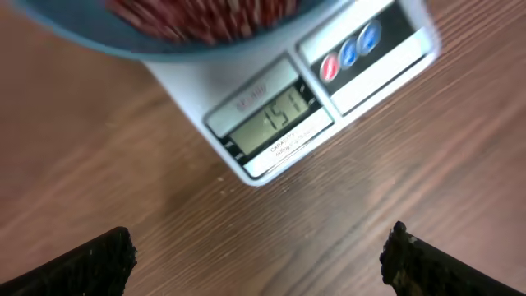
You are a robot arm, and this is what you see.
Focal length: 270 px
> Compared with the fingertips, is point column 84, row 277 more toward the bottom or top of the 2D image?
bottom
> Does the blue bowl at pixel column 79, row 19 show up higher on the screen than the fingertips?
yes
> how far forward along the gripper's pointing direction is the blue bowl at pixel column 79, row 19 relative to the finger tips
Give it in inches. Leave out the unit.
1.6
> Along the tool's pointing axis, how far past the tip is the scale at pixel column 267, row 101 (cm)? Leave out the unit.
9.5
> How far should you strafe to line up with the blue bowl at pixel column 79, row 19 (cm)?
left by 6.9
